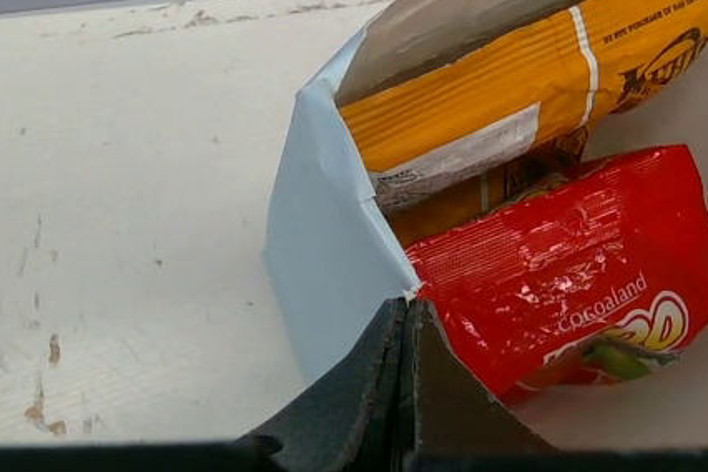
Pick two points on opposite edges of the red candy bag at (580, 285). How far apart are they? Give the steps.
True span ≈ 7.3 cm
Edges: (541, 192), (619, 375)
Span in pixels = √((619 - 541)² + (375 - 192)²) = 199 px
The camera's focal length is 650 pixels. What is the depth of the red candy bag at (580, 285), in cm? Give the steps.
Distance from the camera = focal length · true span / span in pixels = 650 · 7.3 / 199 = 23.8 cm
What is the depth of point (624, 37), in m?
0.206
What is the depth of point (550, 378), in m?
0.223
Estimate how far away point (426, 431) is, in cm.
7.7
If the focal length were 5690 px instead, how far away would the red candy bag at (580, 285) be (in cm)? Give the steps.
Distance from the camera = focal length · true span / span in pixels = 5690 · 7.3 / 199 = 208.7 cm
